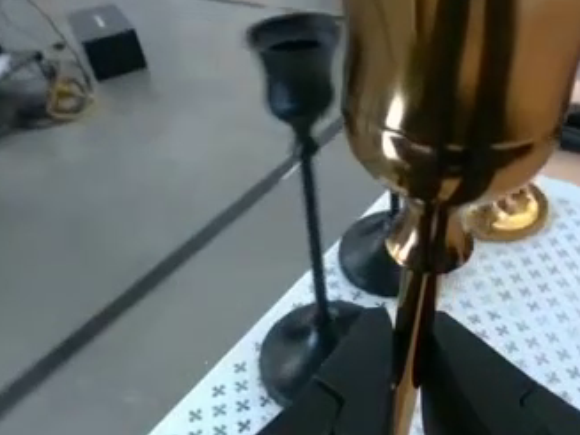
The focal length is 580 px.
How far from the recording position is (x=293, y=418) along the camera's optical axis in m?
0.065

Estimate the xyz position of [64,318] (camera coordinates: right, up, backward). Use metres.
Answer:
(-0.657, -0.300, -1.764)

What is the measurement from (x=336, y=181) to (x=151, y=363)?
0.907 metres

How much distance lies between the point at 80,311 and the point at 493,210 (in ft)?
5.368

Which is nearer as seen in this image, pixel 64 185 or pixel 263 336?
pixel 263 336

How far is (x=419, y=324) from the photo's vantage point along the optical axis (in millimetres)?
93

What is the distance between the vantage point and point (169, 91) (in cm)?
287.0

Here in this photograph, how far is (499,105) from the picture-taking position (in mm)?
70

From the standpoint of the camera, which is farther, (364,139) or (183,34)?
(183,34)

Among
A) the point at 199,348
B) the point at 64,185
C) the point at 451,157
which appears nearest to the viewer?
the point at 451,157

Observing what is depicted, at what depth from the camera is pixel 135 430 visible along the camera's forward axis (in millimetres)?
1423

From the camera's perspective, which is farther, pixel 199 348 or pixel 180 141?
pixel 180 141

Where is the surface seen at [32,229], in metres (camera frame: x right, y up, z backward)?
(-0.900, -0.046, -2.136)

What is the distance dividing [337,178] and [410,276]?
2027 mm

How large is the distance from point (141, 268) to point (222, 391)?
65.28 inches

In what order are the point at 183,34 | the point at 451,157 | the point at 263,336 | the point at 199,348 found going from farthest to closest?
1. the point at 183,34
2. the point at 199,348
3. the point at 263,336
4. the point at 451,157

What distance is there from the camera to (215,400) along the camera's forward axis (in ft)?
0.917

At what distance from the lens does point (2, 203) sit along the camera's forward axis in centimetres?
230.0

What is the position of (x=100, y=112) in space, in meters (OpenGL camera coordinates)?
(-0.866, 0.482, -2.780)

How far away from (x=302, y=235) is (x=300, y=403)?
1.830m

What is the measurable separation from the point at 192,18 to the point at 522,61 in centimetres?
376.4

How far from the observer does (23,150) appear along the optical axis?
8.538ft

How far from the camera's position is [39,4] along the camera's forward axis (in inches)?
148.42
